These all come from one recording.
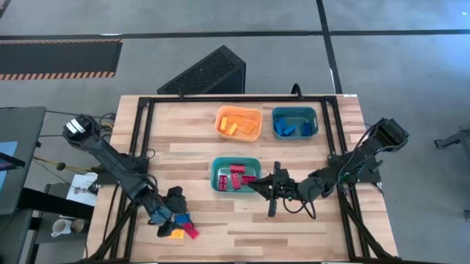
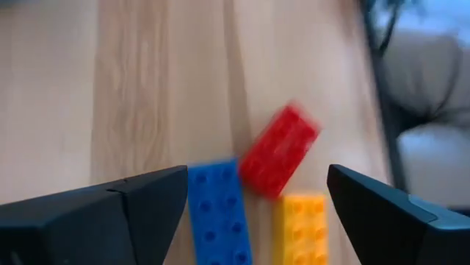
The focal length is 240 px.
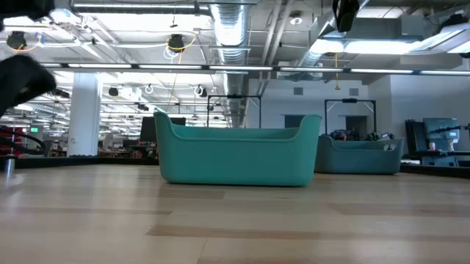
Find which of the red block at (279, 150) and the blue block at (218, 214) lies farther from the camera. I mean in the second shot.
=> red block
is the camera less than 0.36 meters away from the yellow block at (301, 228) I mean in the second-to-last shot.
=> yes
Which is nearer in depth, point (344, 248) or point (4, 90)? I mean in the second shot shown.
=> point (4, 90)
